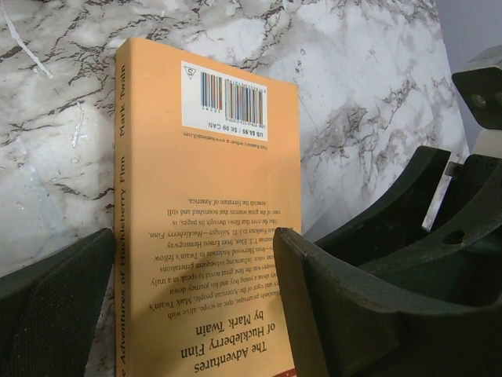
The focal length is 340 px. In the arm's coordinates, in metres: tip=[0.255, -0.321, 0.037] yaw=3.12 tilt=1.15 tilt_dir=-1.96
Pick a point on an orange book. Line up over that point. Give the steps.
Orange book: at (207, 188)
Going straight down, the gripper lands at: (184, 235)
Error right in the image: about 0.013 m
Error up in the image: about 0.022 m
Image right, in the arm's axes = (cos(yaw), sin(yaw)) = (cos(3.12), sin(3.12)) = (-1.000, 0.022)
Image up, in the arm's axes = (-sin(yaw), cos(yaw)) = (-0.022, -1.000)
Move = error right * image right + error up * image up = 0.013 * (-1.000, 0.022) + 0.022 * (-0.022, -1.000) = (-0.013, -0.022) m
Target = tip + move = (0.255, -0.321) + (-0.013, -0.022) = (0.242, -0.343) m
Length of the move = sqrt((-0.013)^2 + (-0.022)^2) = 0.026 m
Lined up already (within 0.02 m)? 0.026 >= 0.02, so no
